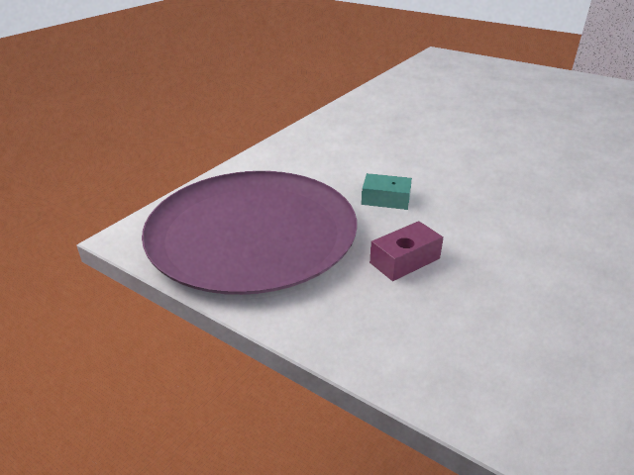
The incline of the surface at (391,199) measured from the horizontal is 90 degrees.
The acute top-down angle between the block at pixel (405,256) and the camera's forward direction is 56 degrees.
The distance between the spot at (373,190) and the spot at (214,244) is 22.4 cm.
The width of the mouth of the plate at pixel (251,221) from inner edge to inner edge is 25.9 cm.
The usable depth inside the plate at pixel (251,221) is 1.6 cm.
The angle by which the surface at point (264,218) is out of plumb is 90 degrees.
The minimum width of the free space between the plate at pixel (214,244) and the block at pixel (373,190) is 2.8 cm.
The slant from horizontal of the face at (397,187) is 2 degrees.
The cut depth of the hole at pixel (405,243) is 1.2 cm.
